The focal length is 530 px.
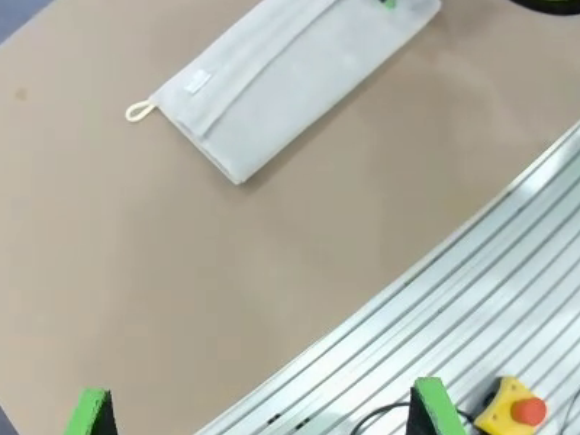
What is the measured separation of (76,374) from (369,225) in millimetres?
390

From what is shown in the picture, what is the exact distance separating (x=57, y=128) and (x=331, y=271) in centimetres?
39.4

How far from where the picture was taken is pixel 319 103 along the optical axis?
62.5 cm

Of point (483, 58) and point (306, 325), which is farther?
point (483, 58)

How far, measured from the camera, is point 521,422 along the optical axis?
0.59 meters

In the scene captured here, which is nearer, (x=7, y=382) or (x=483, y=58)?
(x=7, y=382)

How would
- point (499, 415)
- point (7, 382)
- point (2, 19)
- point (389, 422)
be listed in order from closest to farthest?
point (7, 382), point (499, 415), point (389, 422), point (2, 19)

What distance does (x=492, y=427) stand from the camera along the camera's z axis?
2.033 ft

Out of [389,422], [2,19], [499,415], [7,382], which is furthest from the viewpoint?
[2,19]

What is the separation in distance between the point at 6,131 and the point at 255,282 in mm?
398

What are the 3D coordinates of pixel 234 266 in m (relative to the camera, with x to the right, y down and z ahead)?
(-0.063, 0.055, 0.593)

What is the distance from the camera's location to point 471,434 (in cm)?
67.2

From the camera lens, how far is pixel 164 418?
56.2 centimetres

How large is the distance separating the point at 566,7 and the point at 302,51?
34.3 cm

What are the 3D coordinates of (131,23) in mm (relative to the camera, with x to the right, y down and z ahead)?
(-210, -264, 658)

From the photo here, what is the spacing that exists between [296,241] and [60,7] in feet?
1.57

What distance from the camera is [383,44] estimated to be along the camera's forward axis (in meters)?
0.64

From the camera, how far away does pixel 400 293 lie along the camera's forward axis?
0.72 m

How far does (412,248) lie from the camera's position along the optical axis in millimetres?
591

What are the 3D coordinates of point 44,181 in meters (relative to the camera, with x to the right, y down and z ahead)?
(-0.312, -0.049, 0.620)

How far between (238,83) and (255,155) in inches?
3.85

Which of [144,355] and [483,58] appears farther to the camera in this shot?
[483,58]

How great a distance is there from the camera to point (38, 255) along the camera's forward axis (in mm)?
603
